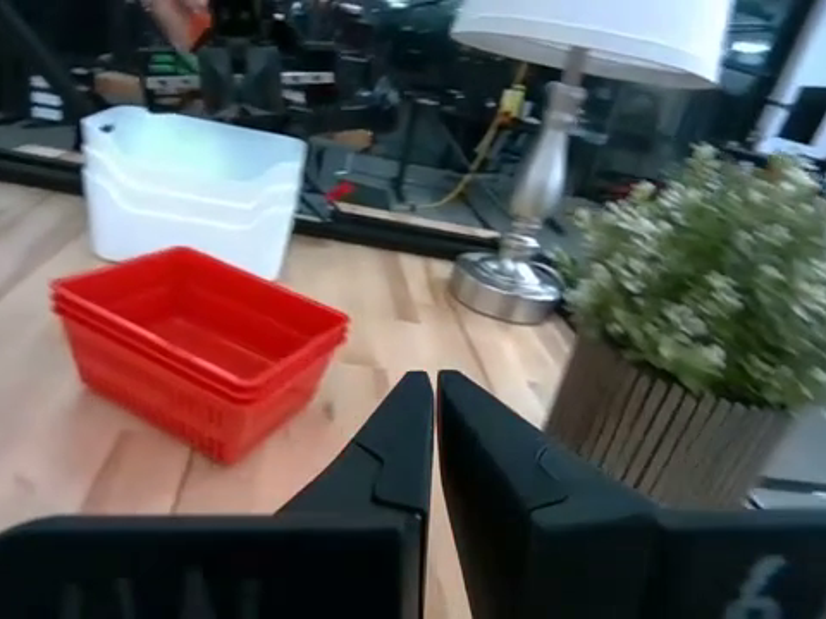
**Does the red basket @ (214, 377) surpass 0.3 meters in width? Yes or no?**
No

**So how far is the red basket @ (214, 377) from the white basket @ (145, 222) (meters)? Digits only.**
0.267

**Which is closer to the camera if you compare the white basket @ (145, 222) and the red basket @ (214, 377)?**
red basket

